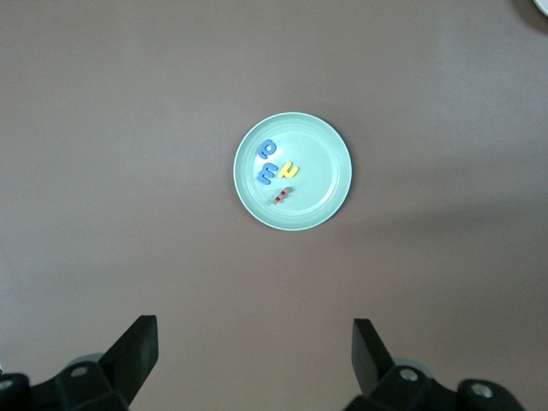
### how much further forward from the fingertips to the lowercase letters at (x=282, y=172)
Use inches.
The lowercase letters at (x=282, y=172) is 16.6in ahead.

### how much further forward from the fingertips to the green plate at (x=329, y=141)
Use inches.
The green plate at (x=329, y=141) is 16.0in ahead.

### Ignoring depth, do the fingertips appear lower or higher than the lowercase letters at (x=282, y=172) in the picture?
The fingertips are lower in the picture.

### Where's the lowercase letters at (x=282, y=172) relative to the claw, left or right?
My answer: right.

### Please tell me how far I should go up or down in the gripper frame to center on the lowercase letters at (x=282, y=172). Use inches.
You'd move 3.5in up.

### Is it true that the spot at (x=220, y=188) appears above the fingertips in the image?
Yes.

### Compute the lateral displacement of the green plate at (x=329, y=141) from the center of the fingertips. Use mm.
Close to 98mm right.

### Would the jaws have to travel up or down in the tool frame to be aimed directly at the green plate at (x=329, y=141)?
It's up in the gripper's frame.

